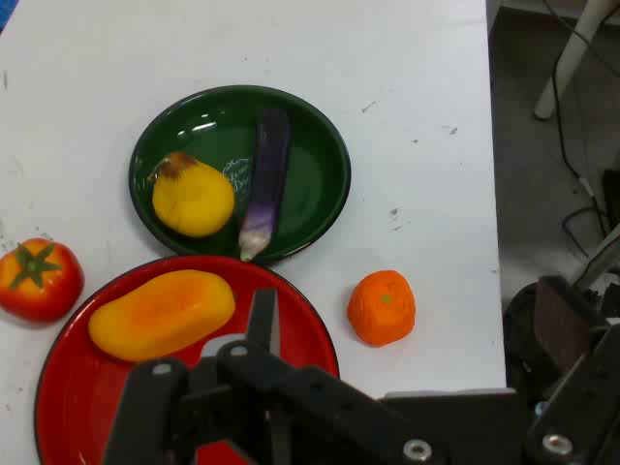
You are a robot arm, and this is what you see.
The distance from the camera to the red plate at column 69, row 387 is 479 mm.
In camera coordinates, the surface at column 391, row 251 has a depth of 585 mm.
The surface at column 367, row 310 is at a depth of 494 mm.
